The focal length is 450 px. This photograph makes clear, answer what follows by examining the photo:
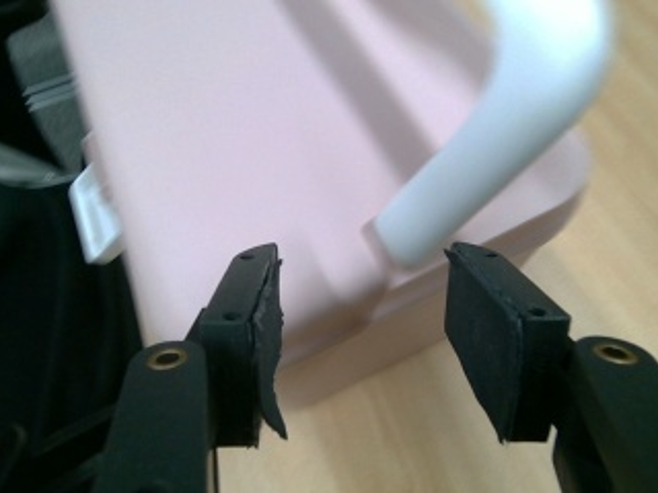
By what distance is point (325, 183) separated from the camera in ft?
0.569

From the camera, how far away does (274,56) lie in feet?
0.665

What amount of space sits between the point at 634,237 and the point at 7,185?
0.436 meters

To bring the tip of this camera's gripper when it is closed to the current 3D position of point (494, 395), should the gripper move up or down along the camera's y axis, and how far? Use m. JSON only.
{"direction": "down", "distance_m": 0.020}

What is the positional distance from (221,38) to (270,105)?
5.0 cm

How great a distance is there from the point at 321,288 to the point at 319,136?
0.216ft

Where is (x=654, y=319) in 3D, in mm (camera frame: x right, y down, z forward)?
(192, 43, 261)

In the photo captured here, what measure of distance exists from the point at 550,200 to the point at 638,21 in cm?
31.9

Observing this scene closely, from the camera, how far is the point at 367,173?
17.4cm

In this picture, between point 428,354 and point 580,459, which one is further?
point 428,354

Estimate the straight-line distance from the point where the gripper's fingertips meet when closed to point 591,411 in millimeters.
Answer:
61

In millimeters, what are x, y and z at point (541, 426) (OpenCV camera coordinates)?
(36, 30, 75)

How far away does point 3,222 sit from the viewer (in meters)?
0.295

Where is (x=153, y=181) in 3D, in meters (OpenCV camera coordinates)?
(-0.071, -0.026, 0.179)

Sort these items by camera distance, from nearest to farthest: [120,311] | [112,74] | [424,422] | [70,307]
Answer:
1. [112,74]
2. [424,422]
3. [70,307]
4. [120,311]

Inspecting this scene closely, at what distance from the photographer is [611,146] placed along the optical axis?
31.5 centimetres

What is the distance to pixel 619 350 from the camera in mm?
68

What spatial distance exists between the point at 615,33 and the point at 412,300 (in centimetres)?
34.0

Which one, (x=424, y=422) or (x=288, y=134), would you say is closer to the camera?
(x=288, y=134)

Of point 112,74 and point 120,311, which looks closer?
point 112,74

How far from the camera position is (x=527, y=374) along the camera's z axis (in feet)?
0.237

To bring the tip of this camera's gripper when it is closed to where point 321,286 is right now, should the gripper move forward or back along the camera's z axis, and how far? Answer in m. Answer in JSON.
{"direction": "forward", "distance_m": 0.043}

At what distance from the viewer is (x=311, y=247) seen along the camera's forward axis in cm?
16.2

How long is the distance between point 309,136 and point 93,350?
0.211 meters

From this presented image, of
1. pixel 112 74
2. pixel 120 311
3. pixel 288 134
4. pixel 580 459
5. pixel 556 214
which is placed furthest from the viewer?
pixel 120 311

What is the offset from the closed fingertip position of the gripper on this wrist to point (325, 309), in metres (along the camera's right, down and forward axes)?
(-0.010, 0.015, 0.043)

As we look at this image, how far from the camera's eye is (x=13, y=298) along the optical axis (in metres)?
0.274
